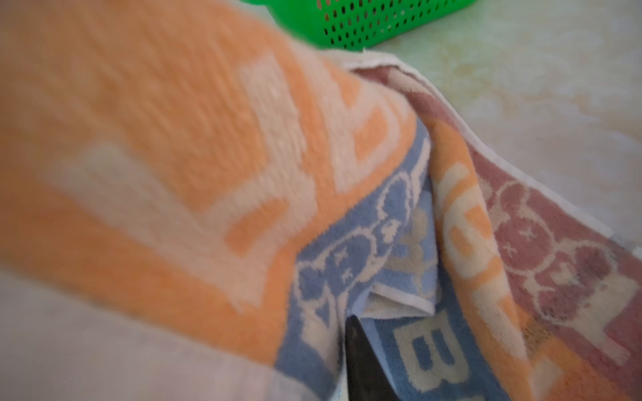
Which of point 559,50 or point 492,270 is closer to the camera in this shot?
point 492,270

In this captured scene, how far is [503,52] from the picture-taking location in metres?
0.192

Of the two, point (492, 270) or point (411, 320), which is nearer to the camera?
point (492, 270)

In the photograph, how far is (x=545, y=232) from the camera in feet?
0.470

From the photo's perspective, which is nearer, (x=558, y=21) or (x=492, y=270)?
(x=492, y=270)

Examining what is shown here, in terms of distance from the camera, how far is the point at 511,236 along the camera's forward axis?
14.8 centimetres

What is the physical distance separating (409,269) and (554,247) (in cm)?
9.4

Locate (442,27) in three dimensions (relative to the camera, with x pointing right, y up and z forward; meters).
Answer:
(0.120, 0.158, 0.219)

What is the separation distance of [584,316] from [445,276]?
77 mm

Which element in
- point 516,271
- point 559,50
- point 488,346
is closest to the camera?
point 488,346

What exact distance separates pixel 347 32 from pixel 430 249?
7.53 inches

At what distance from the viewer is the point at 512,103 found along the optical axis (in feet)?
0.577

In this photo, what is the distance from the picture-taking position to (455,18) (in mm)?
218

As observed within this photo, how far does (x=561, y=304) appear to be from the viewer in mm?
130

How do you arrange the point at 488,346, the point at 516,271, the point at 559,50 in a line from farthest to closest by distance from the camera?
the point at 559,50
the point at 516,271
the point at 488,346

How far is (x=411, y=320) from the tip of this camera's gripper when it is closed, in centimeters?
8.1

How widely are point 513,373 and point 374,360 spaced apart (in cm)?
9.4

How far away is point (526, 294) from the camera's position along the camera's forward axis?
13.6cm

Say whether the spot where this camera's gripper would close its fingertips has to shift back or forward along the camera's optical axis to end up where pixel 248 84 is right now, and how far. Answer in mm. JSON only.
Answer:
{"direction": "back", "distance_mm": 46}

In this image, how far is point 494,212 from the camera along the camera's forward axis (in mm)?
155

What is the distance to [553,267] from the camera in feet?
0.448

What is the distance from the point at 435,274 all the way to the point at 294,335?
0.339ft

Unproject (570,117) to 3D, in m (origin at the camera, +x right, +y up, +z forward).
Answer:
(0.180, 0.056, 0.161)

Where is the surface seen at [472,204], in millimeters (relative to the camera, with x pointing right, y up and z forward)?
(84, -2, 123)

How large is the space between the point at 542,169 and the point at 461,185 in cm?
8.2

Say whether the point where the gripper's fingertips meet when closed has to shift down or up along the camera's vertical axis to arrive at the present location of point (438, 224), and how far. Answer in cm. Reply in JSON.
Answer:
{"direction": "up", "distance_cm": 3.7}

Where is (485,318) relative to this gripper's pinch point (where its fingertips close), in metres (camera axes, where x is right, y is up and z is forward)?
(0.087, -0.007, 0.022)
